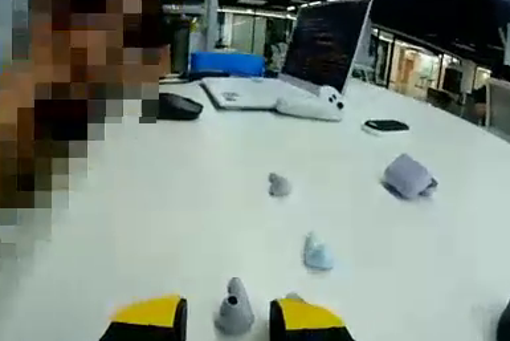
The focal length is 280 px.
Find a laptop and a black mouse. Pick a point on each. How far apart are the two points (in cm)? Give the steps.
Laptop: pixel (330, 31), depth ~ 57.2 cm
Black mouse: pixel (174, 106), depth ~ 40.8 cm
Difference across the image ~ 39.2 cm
Depth difference = 57.2 - 40.8 = 16.4 cm
Total distance = sqrt(difference across the image**2 + depth difference**2) = sqrt(39.2**2 + 16.4**2) = 42.5 cm
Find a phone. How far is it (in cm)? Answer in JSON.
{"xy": [374, 124], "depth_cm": 43.8}
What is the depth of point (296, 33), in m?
0.751
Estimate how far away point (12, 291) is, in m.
0.113
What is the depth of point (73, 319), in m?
0.110
